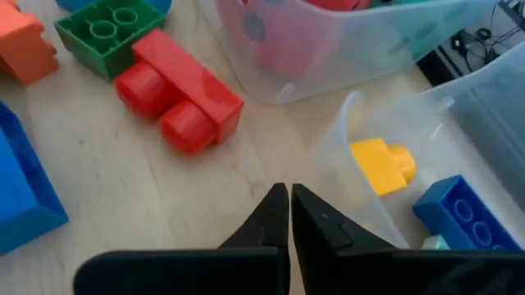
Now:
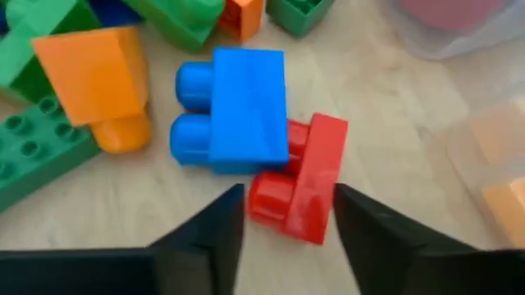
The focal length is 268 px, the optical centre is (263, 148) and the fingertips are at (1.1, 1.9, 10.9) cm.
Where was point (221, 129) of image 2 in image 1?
out of view
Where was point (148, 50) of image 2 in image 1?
out of view
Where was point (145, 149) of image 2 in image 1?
out of view
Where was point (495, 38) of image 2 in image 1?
[332, 84]
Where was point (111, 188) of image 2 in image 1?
out of view
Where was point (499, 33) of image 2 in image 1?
[331, 80]
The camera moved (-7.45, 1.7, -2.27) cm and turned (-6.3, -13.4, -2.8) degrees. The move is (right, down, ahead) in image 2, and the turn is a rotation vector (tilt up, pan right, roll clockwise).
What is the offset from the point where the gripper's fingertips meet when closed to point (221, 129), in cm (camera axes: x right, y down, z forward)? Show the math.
Match in image 1: out of view, so can't triangulate
Estimated depth ≈ 12.3 cm
Right of the camera = (x - centre x) * depth / focal length = (221 - 263) * 12.3 / 268 = -1.9 cm
Down from the camera = (y - centre y) * depth / focal length = (129 - 148) * 12.3 / 268 = -0.9 cm
Offset = (right, down, depth) - fingertips = (-1.9, -0.9, 12.3) - (1.1, 1.9, 10.9) = (-3.0, -2.8, 1.4) cm
Is that point where the fingertips would close? no
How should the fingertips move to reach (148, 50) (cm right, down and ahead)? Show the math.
Match in image 1: out of view, so can't triangulate
Estimated depth ≈ 17.6 cm
Right of the camera = (x - centre x) * depth / focal length = (148 - 263) * 17.6 / 268 = -7.6 cm
Down from the camera = (y - centre y) * depth / focal length = (50 - 148) * 17.6 / 268 = -6.4 cm
Offset = (right, down, depth) - fingertips = (-7.6, -6.4, 17.6) - (1.1, 1.9, 10.9) = (-8.7, -8.3, 6.7) cm
Is that point where the fingertips would close? no
